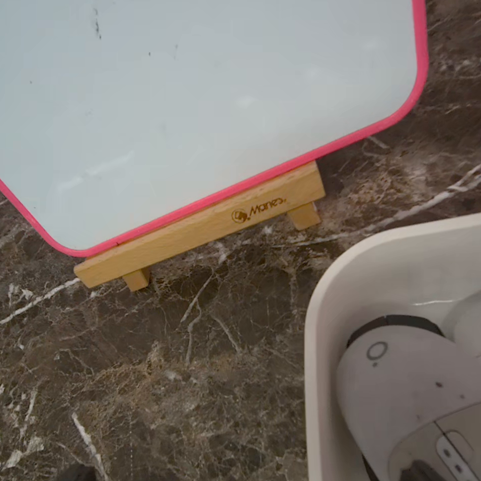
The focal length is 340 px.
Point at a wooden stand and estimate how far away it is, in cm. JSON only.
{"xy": [288, 194], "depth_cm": 21.5}
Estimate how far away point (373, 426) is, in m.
0.147
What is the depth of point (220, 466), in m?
0.229
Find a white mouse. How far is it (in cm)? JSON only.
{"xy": [429, 406], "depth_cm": 13.5}
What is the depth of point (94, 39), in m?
0.186
